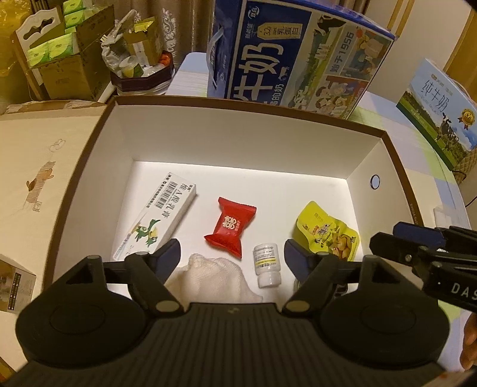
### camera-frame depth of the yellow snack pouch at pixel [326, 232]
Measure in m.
0.263

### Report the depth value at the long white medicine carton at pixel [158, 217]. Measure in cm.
23.4

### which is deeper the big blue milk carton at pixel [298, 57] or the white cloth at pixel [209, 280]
big blue milk carton

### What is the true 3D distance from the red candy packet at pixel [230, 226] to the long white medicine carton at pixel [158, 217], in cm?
8.1

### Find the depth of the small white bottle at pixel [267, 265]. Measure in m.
0.231

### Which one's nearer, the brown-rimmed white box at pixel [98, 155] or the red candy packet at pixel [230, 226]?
brown-rimmed white box

